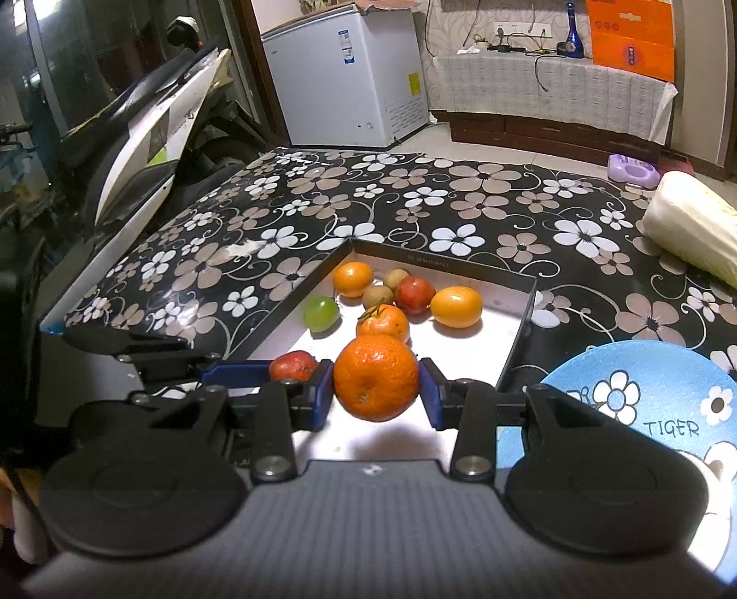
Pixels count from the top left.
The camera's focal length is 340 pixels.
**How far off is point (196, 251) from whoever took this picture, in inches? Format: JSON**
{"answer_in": 17.8}

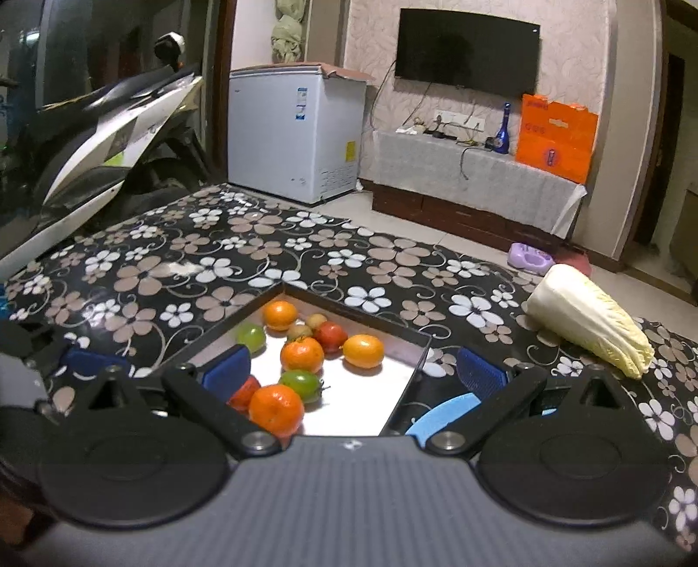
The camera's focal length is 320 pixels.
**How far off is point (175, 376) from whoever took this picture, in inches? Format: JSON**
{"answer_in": 3.0}

